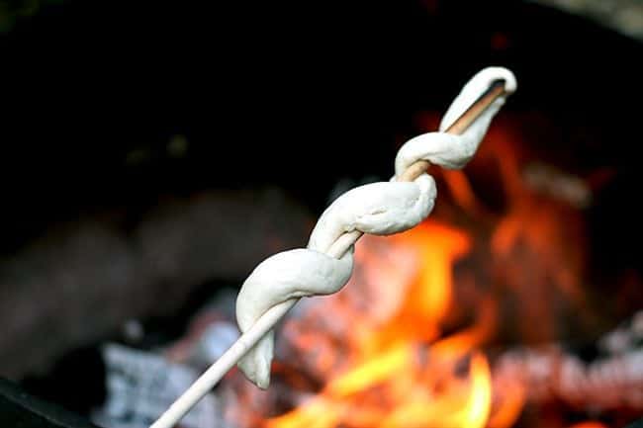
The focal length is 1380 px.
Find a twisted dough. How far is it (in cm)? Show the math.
Position in the image: (364, 218)
Endpoints: (239, 361), (512, 76)
Span in the image = √((512 − 239)² + (361 − 76)²) = 395 px
True span ≈ 17.0 cm
Depth = focal length × true span / span in the image = 1380 × 17.0 / 395 = 59.4 cm
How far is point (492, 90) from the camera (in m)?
0.623
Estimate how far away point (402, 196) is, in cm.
59.9
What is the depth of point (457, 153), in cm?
61.8
